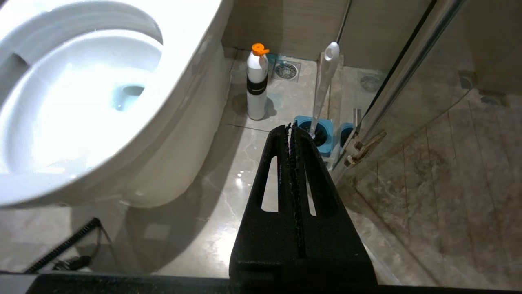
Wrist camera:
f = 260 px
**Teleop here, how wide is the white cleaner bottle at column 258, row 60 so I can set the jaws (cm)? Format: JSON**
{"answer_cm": 5.7}

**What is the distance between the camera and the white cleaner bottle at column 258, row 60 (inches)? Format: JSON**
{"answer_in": 26.7}

